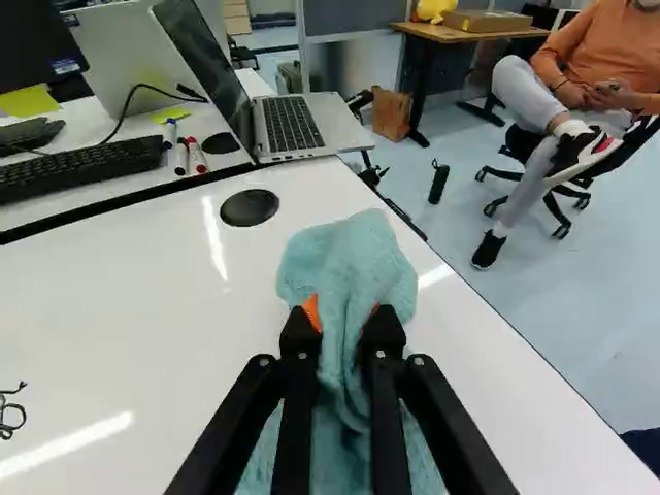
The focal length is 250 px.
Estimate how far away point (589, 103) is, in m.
1.011
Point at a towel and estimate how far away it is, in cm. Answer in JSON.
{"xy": [360, 257], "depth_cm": 13.6}
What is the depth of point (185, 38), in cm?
34.0
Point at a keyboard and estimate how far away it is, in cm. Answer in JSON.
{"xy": [77, 166], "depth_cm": 40.0}
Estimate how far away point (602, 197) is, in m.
1.666
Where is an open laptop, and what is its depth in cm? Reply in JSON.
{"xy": [294, 125], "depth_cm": 52.4}
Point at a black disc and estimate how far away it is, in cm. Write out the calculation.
Position in the image: (250, 208)
Edge pixels: (220, 208), (277, 208)
Size in pixels = 277 - 220 = 57 px
Actual size ≈ 8.9 cm
Distance from the camera = focal length · actual size / size in pixels = 250 · 8.9 / 57 = 39.0 cm
